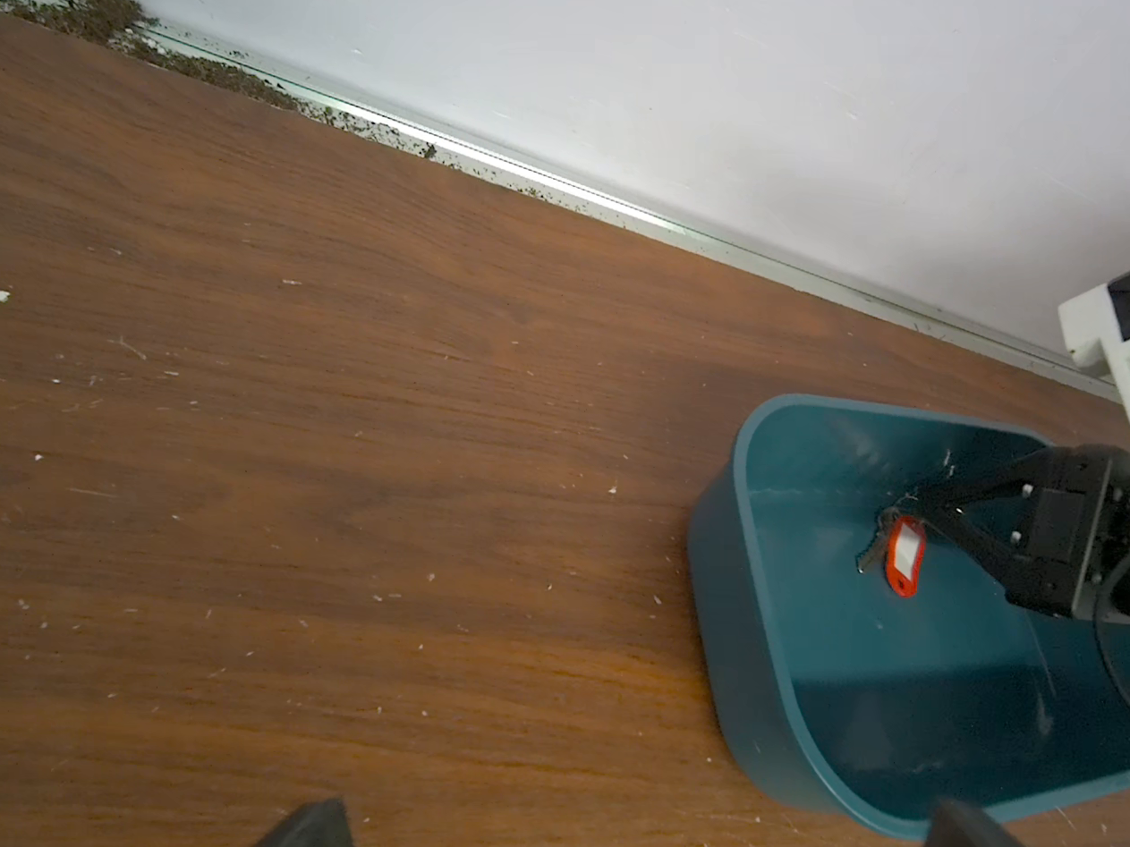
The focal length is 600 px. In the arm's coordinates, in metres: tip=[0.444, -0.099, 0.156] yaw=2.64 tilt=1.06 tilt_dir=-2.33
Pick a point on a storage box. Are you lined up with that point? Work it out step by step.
Storage box: pixel (751, 635)
Where the gripper would land if lowered straight down: (455, 838)
Gap right in the picture ≈ 0.086 m
Gap up in the picture ≈ 0.059 m
Picture right, in the arm's axes = (cos(yaw), sin(yaw)) = (cos(2.64), sin(2.64)) = (-0.877, 0.481)
Picture up, in the arm's axes = (-sin(yaw), cos(yaw)) = (-0.481, -0.877)
Move = gap right × picture right + gap up × picture up = 0.086 × (-0.877, 0.481) + 0.059 × (-0.481, -0.877) = (-0.104, -0.010) m
New position = tip + move = (0.444, -0.099) + (-0.104, -0.010) = (0.340, -0.109) m
Length of the move = √((-0.104)² + (-0.010)²) = 0.104 m
Lined up (within 0.02 m)? 0.104 ≥ 0.02, so no
